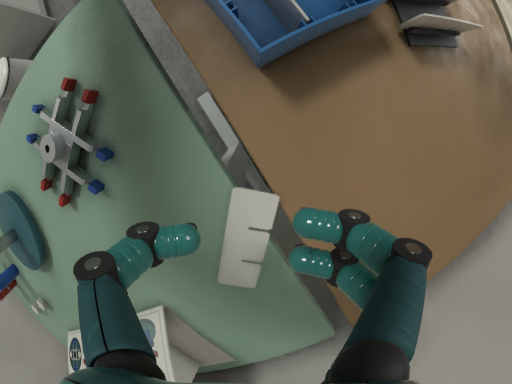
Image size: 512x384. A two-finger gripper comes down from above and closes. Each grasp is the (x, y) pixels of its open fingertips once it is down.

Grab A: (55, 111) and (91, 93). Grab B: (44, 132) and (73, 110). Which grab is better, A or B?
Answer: B

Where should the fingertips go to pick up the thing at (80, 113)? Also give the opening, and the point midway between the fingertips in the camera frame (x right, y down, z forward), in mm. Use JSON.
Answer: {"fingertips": [[46, 129], [86, 157]], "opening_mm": 85, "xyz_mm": [-228, -59, 183]}

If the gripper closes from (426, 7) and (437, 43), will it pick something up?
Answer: Yes

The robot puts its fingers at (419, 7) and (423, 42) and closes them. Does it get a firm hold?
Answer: Yes

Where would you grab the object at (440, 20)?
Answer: [[445, 14], [463, 42]]

